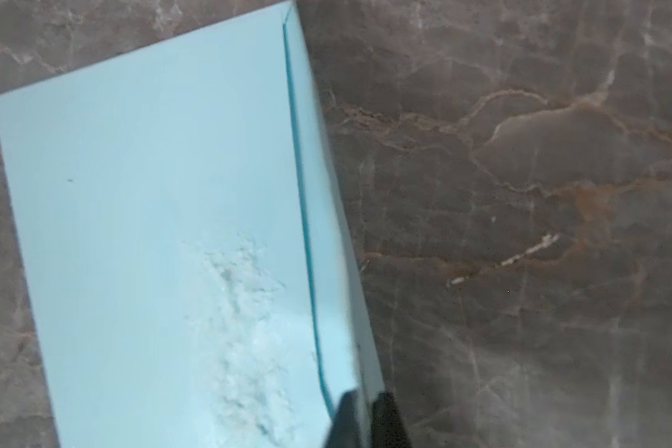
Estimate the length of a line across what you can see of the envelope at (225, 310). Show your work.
Real span ≈ 11.1 cm
Edge pixels: (43, 363), (358, 273)
Span in pixels = sqrt((358 - 43)^2 + (363 - 273)^2) = 328 px
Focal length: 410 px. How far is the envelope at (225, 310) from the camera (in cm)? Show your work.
Depth = focal length * real span / span in pixels = 410 * 11.1 / 328 = 13.9 cm
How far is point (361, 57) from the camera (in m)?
0.127
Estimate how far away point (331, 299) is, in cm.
12.5
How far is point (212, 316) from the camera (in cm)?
12.9
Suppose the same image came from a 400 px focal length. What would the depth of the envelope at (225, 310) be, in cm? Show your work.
Depth = focal length * real span / span in pixels = 400 * 11.1 / 328 = 13.5 cm
